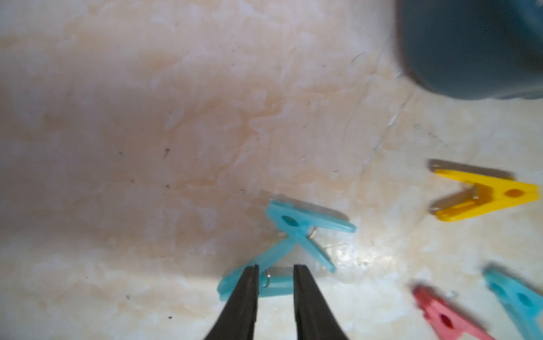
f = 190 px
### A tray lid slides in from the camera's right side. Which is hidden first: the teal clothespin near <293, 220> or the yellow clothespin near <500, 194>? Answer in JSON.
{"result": "the yellow clothespin"}

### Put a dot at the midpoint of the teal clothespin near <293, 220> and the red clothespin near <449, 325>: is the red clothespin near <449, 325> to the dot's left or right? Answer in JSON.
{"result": "right"}

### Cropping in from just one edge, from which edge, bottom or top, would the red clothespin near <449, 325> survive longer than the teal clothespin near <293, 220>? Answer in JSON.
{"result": "top"}

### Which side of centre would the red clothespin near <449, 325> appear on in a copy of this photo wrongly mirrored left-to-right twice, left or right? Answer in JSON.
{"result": "right"}

